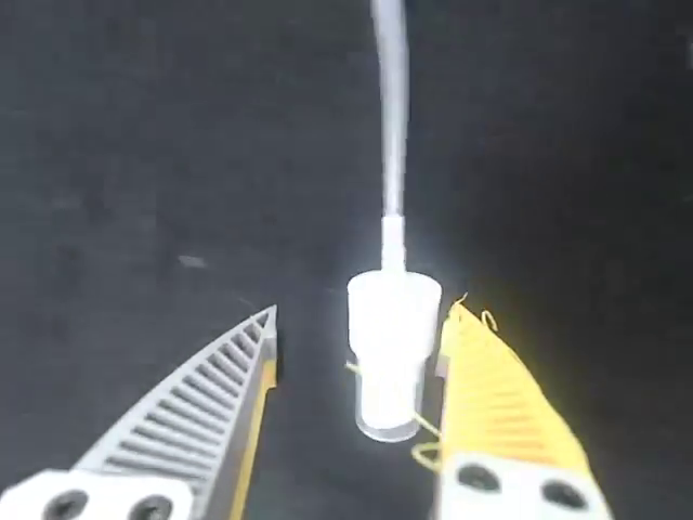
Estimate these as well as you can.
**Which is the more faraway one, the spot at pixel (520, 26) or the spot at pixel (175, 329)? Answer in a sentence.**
The farther one is the spot at pixel (175, 329).

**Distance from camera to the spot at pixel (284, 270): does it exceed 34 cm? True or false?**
False.

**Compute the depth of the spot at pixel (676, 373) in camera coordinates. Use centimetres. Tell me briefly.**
12.9 cm from the camera.

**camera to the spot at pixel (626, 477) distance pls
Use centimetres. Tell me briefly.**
Around 13.8 cm.

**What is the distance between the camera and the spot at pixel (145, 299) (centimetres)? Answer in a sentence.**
That's 14.7 cm.

